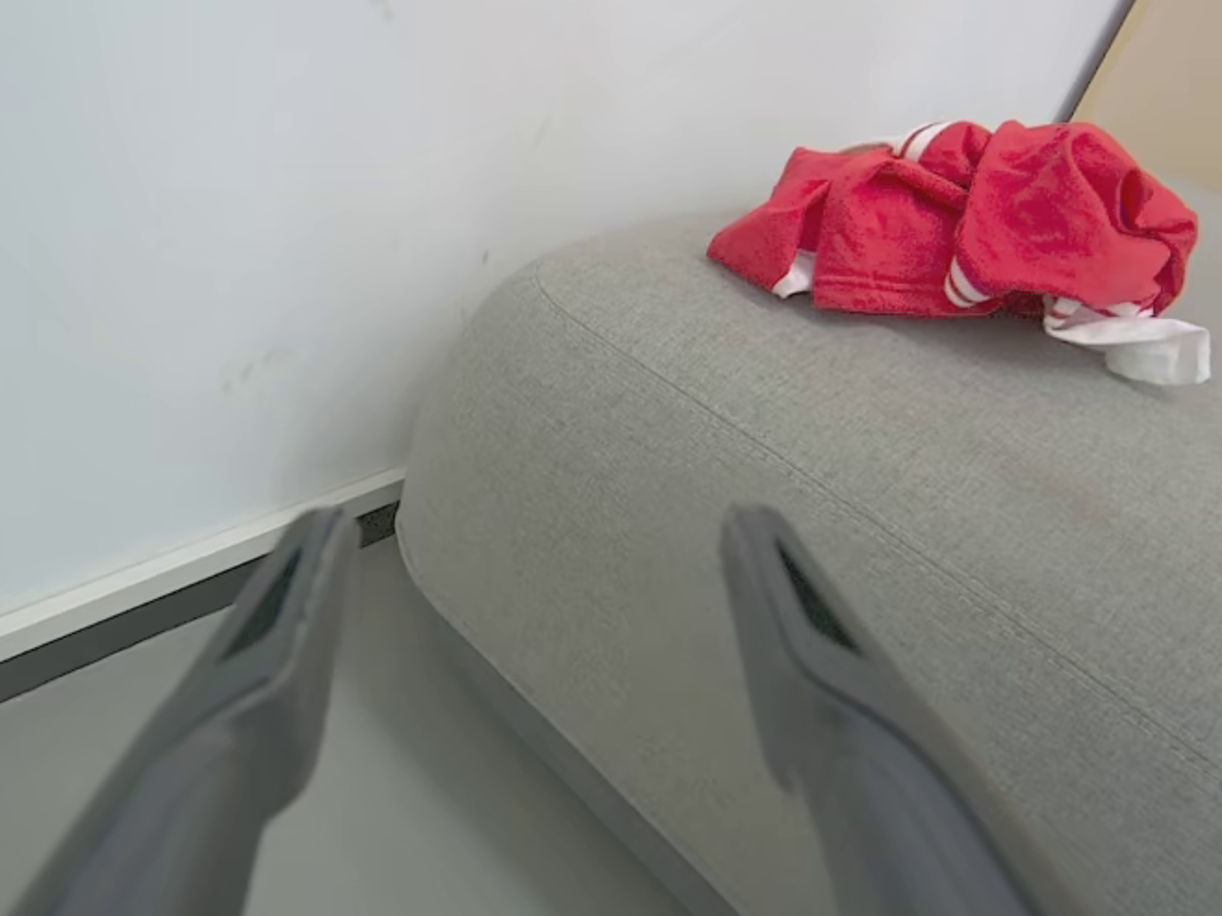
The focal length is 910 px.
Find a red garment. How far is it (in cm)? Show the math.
Position in the image: (1018, 212)
Endpoints: (734, 223), (1192, 215)
Span in the image = √((1192 - 734)² + (223 - 215)²) = 458 px
True span ≈ 22.6 cm
Depth = focal length · true span / span in the image = 910 · 22.6 / 458 = 44.9 cm
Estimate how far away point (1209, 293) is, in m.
0.595
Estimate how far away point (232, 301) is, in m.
0.545
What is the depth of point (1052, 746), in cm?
35.0
